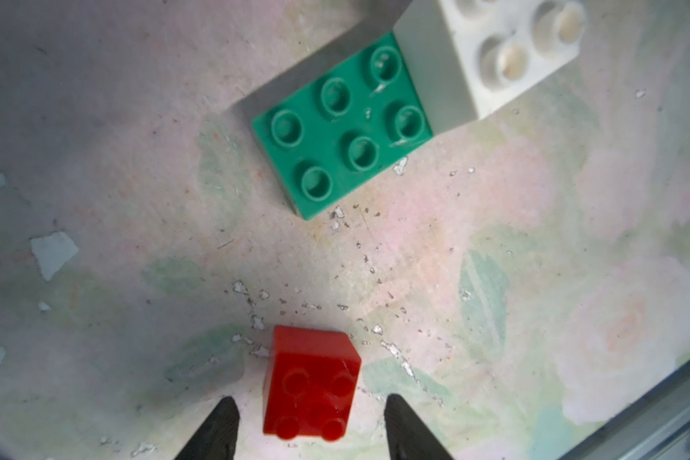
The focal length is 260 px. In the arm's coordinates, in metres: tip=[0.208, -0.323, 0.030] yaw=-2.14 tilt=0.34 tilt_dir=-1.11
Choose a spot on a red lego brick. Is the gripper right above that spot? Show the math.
Red lego brick: at (315, 359)
Spot straight below the gripper: (311, 398)
Error right in the image ≈ 0.001 m
Error up in the image ≈ 0.016 m
Image right, in the arm's axes = (cos(yaw), sin(yaw)) = (cos(-2.14), sin(-2.14)) = (-0.539, -0.842)
Image up, in the arm's axes = (-sin(yaw), cos(yaw)) = (0.842, -0.539)
Move = error right · image right + error up · image up = 0.001 · (-0.539, -0.842) + 0.016 · (0.842, -0.539) = (0.013, -0.009) m
Target = tip + move = (0.208, -0.323) + (0.013, -0.009) = (0.221, -0.332) m
Distance to move = √(0.013² + (-0.009)²) = 0.016 m
Lined up (within 0.02 m)? 0.016 < 0.02, so yes
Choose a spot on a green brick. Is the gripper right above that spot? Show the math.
Green brick: at (351, 122)
Spot straight below the gripper: (311, 398)
Error right in the image ≈ 0.011 m
Error up in the image ≈ 0.087 m
Image right, in the arm's axes = (cos(yaw), sin(yaw)) = (cos(-2.14), sin(-2.14)) = (-0.539, -0.842)
Image up, in the arm's axes = (-sin(yaw), cos(yaw)) = (0.842, -0.539)
Move = error right · image right + error up · image up = 0.011 · (-0.539, -0.842) + 0.087 · (0.842, -0.539) = (0.067, -0.056) m
Target = tip + move = (0.208, -0.323) + (0.067, -0.056) = (0.275, -0.379) m
Distance to move = √(0.067² + (-0.056)²) = 0.087 m
Lined up (within 0.02 m)? 0.087 ≥ 0.02, so no
